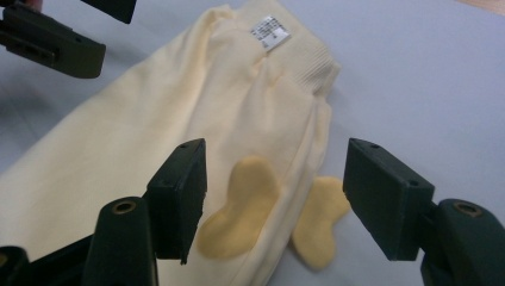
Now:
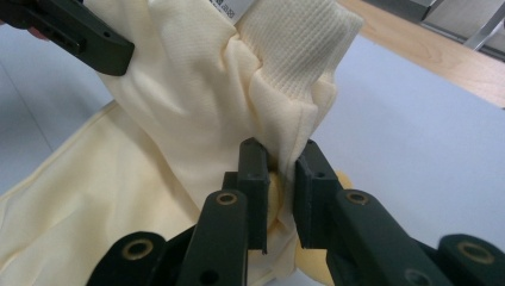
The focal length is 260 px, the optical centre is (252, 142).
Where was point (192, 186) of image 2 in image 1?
hidden
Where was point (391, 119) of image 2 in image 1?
[428, 72]
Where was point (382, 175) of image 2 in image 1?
[424, 141]
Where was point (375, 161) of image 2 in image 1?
[414, 124]
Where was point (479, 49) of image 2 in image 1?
out of view
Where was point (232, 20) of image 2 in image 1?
moved
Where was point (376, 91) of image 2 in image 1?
[407, 40]
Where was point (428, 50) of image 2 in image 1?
out of view
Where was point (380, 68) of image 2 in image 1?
[408, 12]
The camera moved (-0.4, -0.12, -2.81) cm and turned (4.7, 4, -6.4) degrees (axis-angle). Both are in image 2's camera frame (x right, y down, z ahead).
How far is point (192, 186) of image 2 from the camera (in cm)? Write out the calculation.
In image 1: hidden, so can't triangulate
Depth: about 13.3 cm
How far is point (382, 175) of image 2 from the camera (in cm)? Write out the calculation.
In image 1: (424, 141)
Lens distortion: small
With the camera's turn undone = (424, 141) rotated by (-4.7, -4, 6.4) degrees = (398, 179)
Disparity in x = 398 - 382 = 16 px
Pixels from centre = 398 - 252 = 146 px
Depth = (focal length * move right - pixels from centre * move ahead) / disparity = (260 * (-0.4) - 146 * (-2.81)) / 16 = (-104 - (-410.26)) / 16 = 306.26 / 16 = 19.1 cm
